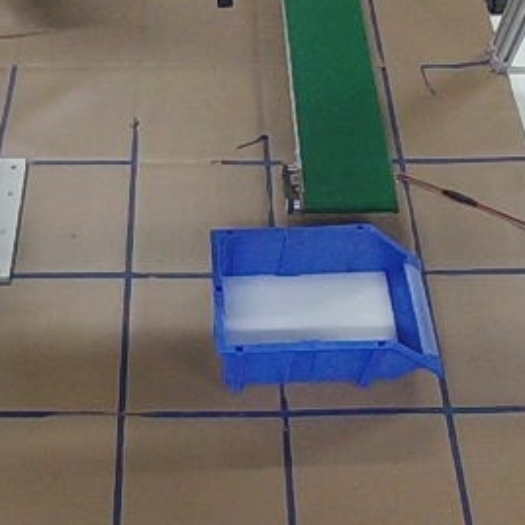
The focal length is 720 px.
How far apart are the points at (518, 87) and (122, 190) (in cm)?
85.8
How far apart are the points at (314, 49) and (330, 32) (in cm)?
5.5
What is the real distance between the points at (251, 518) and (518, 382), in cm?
45.1
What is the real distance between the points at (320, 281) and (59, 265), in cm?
42.5
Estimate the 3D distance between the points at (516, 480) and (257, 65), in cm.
88.9
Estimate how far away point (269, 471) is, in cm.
102.1
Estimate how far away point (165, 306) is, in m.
1.15
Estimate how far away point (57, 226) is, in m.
1.23
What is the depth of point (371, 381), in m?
1.07
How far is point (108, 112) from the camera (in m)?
1.36
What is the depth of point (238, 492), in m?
1.00
